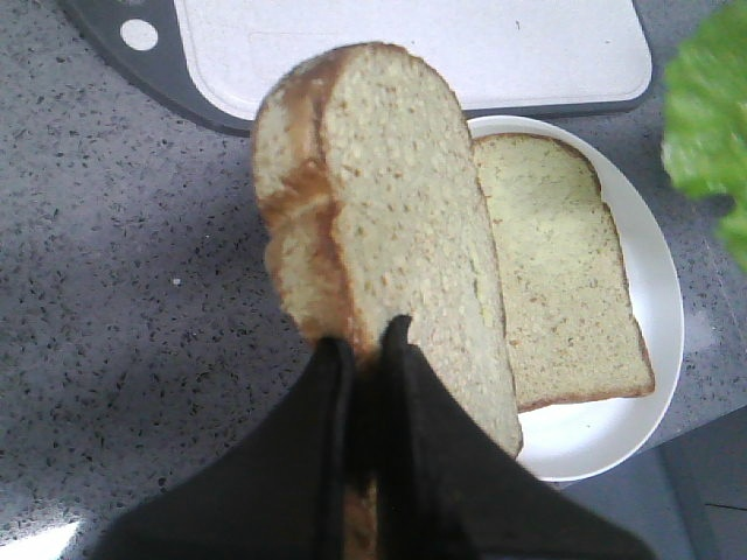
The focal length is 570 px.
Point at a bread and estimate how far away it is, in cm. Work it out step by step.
Location: (577, 349)
Opposite edges: (540, 136), (587, 400)
Apparent size = sqrt((587 - 540)^2 + (400 - 136)^2) = 268 px
Actual size: about 13.8 cm
Distance = focal length * actual size / apparent size = 570 * 13.8 / 268 = 29.4 cm
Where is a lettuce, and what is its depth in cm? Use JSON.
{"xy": [704, 146], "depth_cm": 20.1}
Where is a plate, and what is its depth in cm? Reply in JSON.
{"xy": [574, 442], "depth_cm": 28.1}
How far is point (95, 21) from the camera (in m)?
0.25
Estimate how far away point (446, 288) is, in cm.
14.7
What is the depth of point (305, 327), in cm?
11.8
